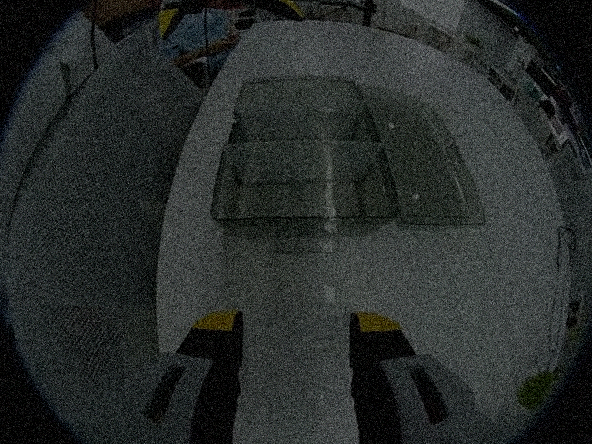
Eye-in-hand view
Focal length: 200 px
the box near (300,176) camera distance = 16.4 cm
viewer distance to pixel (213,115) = 20.4 cm
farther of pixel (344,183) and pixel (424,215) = pixel (344,183)
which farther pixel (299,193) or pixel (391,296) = pixel (299,193)
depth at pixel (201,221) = 15.8 cm
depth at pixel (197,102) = 22.2 cm
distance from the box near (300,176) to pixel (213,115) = 15.4 cm
